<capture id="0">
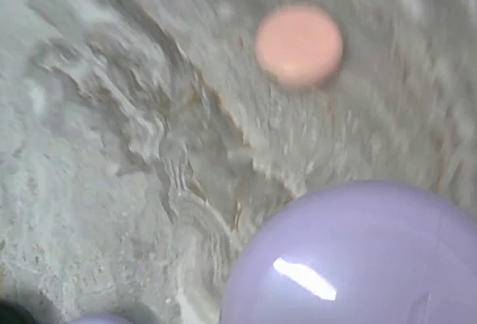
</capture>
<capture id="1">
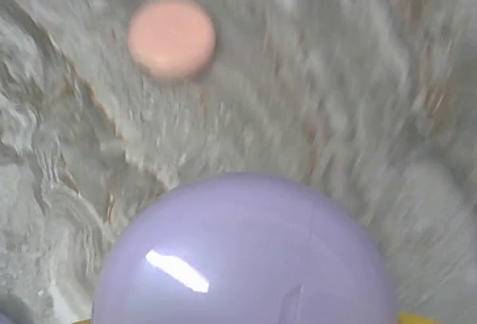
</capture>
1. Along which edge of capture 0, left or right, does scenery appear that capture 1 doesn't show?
left
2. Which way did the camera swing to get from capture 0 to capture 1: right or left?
right
